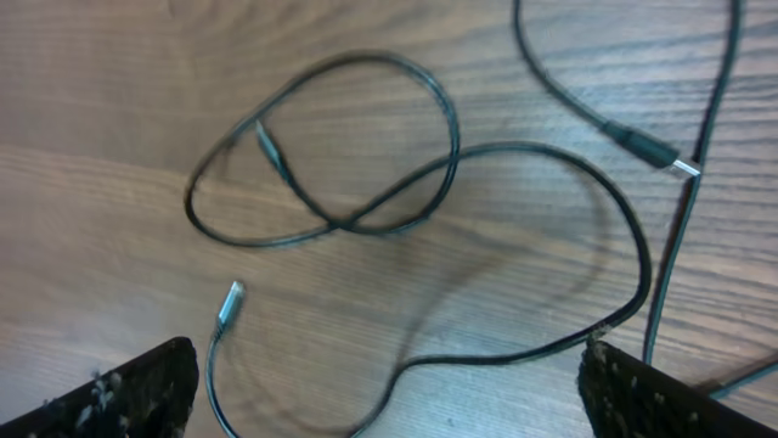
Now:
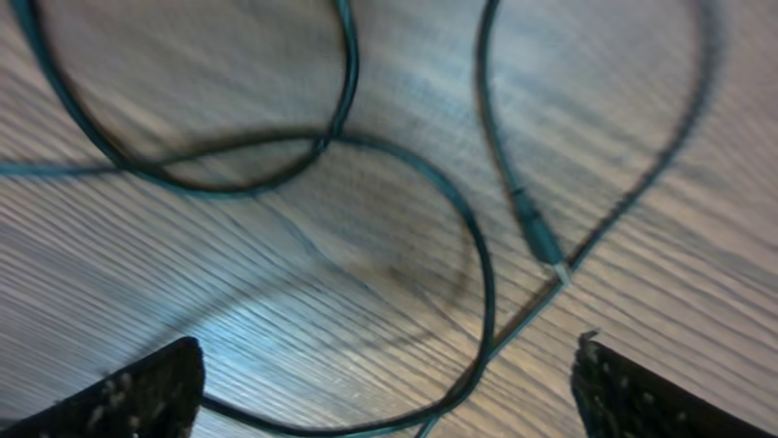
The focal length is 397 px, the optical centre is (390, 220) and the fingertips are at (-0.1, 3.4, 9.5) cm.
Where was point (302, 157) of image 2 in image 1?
[443, 179]
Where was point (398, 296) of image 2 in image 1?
[558, 247]
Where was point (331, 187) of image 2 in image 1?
[472, 189]
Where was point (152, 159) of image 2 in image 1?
[349, 218]
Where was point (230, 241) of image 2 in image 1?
[424, 254]
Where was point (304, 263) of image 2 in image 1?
[478, 250]
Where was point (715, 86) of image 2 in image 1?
out of view
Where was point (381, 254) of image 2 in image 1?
[528, 221]
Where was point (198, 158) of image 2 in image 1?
[381, 209]
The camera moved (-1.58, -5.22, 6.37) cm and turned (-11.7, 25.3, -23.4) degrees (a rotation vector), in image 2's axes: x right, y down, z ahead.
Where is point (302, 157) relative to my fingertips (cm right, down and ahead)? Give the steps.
Match in image 1: (443, 179)
Lens distortion: small
Corrected for the turn = (443, 179) rotated by (11.7, -25.3, 23.4) degrees = (297, 82)
Disparity in y = 82 − 157 = -75 px
Pixels from centre = 82 − 220 = -138 px
Depth = (focal length × move down − pixels from centre × move ahead) / disparity = (397 × (-5.22) − (-138) × 6.37) / (-75) = (-2072.34 − (-879.06)) / (-75) = -1193.28 / (-75) = 15.9 cm
Right of the camera = (x − centre x) × depth / focal length = (302 − 390) × 15.9 / 397 = -3.5 cm
Down from the camera = (y − centre y) × depth / focal length = (157 − 220) × 15.9 / 397 = -2.5 cm
Offset = (right, down, depth) − fingertips = (-3.5, -2.5, 15.9) − (-0.1, 3.4, 9.5) = (-3.4, -5.9, 6.4) cm
Between the fingers? no
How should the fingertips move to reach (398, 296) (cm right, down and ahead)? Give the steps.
Match in image 1: (558, 247)
Lens distortion: small
Corrected for the turn = (558, 247) rotated by (11.7, -25.3, 23.4) degrees = (371, 193)
Disparity in y = 193 − 296 = -103 px
Pixels from centre = 193 − 220 = -27 px
Depth = (focal length × move down − pixels from centre × move ahead) / disparity = (397 × (-5.22) − (-27) × 6.37) / (-103) = (-2072.34 − (-171.99)) / (-103) = -1900.35 / (-103) = 18.4 cm
Right of the camera = (x − centre x) × depth / focal length = (398 − 390) × 18.4 / 397 = 0.4 cm
Down from the camera = (y − centre y) × depth / focal length = (296 − 220) × 18.4 / 397 = 3.5 cm
Offset = (right, down, depth) − fingertips = (0.4, 3.5, 18.4) − (-0.1, 3.4, 9.5) = (0.5, 0.1, 8.9) cm
Between the fingers? no
